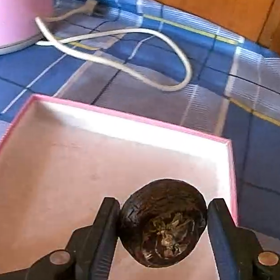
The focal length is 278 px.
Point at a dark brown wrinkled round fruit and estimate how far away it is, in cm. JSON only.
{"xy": [163, 226], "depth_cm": 10.8}
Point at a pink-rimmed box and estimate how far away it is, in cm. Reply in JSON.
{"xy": [129, 117], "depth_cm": 24.2}
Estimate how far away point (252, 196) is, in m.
0.252
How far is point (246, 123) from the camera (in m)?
0.317
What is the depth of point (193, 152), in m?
0.254
